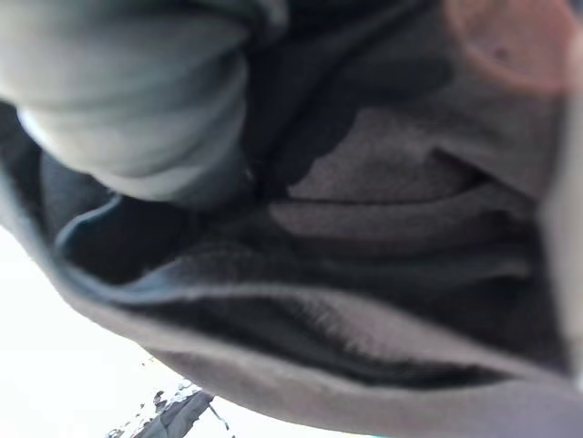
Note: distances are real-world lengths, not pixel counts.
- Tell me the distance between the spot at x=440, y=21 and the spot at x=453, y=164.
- About 3.0cm, straight-line.
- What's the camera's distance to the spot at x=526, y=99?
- I'd estimate 5.9cm.
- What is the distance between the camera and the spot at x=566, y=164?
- About 5.7cm.
